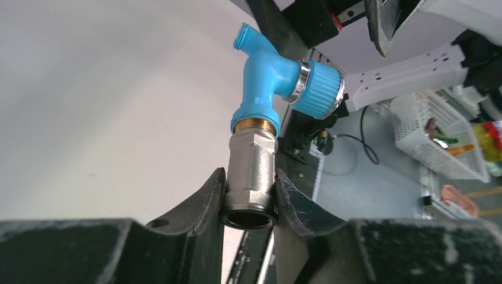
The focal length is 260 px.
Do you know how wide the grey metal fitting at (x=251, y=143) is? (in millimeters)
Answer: 22 millimeters.
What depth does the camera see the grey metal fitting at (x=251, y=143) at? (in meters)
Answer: 0.127 meters.
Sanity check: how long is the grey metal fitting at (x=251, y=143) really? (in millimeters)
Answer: 49 millimeters.
